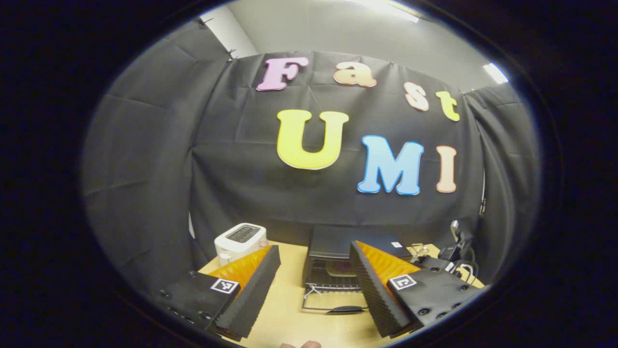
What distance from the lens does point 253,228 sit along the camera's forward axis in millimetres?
591

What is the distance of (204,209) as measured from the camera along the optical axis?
736 millimetres

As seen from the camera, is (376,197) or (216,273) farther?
(376,197)

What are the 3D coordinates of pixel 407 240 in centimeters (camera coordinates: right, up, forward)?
(58.5, -43.1, 71.7)

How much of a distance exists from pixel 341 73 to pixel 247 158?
802 mm

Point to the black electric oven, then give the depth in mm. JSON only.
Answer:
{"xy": [333, 241], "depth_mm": 480}

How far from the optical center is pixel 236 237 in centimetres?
48.4

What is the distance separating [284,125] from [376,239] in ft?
2.376

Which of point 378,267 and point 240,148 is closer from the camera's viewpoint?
point 378,267

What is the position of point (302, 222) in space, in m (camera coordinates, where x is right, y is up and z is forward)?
(-0.033, -0.258, 0.756)

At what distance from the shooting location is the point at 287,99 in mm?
757

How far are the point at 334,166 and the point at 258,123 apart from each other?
47.9cm

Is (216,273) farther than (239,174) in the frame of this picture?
No

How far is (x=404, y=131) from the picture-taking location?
28.16 inches

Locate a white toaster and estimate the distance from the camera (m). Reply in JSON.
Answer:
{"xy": [240, 240], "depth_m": 0.469}

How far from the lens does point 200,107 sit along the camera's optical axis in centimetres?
64.5

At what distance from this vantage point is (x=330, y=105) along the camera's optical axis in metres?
0.751

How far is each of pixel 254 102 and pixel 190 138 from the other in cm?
43.1

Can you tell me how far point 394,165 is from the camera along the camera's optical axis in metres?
0.703
